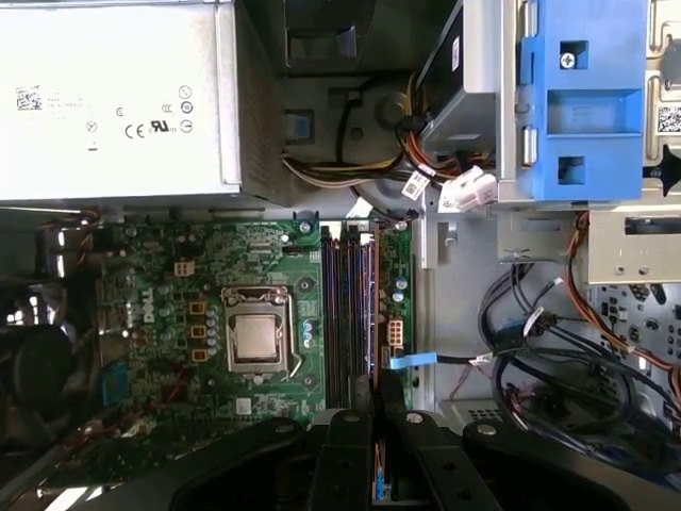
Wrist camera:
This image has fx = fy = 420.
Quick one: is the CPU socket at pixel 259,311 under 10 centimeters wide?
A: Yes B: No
A
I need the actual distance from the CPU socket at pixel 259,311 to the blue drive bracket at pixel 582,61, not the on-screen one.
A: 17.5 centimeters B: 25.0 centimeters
B
